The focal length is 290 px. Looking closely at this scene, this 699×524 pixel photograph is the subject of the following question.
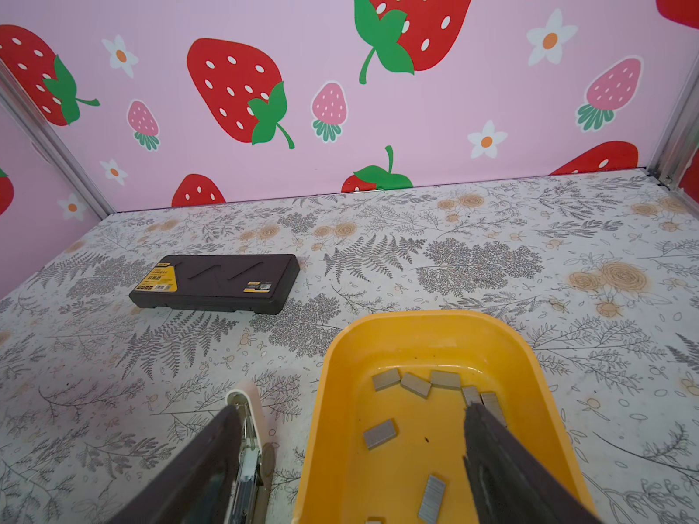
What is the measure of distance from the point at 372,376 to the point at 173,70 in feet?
2.012

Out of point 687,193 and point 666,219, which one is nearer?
point 666,219

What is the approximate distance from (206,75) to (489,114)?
1.673 feet

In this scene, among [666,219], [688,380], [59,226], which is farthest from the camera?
[59,226]

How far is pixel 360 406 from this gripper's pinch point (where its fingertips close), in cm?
20.1

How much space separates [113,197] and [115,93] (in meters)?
0.273

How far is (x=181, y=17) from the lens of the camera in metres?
0.485

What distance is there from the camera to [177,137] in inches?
24.56

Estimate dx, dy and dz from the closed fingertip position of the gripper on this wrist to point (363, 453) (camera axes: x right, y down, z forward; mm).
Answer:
(12, 103, 156)

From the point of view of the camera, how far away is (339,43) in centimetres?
46.7

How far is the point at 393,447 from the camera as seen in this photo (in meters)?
0.251

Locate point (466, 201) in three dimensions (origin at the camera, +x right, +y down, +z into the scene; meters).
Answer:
(0.197, -0.095, 0.488)

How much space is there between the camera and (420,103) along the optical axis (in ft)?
1.633

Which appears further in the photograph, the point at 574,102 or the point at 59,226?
the point at 59,226

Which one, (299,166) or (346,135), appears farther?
(299,166)

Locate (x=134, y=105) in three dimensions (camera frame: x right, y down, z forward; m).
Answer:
(-0.438, -0.299, 0.598)

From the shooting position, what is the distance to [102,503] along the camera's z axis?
0.270m

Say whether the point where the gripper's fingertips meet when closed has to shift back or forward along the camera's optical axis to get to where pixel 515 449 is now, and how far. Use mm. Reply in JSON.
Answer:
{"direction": "back", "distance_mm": 23}

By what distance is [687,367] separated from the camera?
252mm

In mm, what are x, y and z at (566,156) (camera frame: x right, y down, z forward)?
(381, -173, 506)

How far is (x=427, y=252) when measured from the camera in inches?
16.51

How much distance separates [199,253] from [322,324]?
11.96 inches

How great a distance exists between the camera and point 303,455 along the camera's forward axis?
264mm

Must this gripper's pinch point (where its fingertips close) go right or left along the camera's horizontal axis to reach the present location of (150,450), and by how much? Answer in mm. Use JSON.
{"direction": "left", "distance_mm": 196}

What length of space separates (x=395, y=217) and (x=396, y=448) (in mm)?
333

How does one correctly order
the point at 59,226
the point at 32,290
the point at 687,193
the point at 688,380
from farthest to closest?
the point at 59,226, the point at 32,290, the point at 687,193, the point at 688,380

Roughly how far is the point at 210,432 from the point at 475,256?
381 mm
